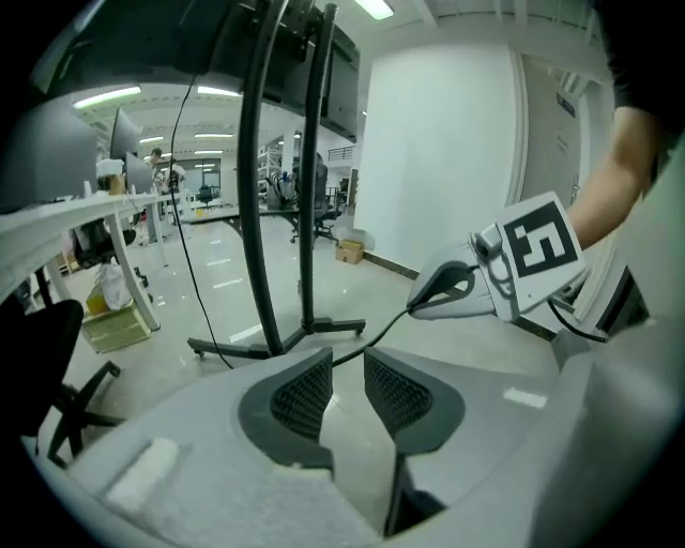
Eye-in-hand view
Q1. How far off is the surface at (410,196) from whoever took this picture? [centimeters]
A1. Approximately 130.1 centimetres.

Q2. How far off is the surface at (287,269) from whoever took this picture? [centimeters]
A2. Approximately 143.6 centimetres.

Q3. How far off is the surface at (344,389) from whoever took this picture? [centimeters]
A3. Approximately 55.4 centimetres.

Q4. How far off is the surface at (204,288) from whoever took this picture? [centimeters]
A4. Approximately 101.3 centimetres.

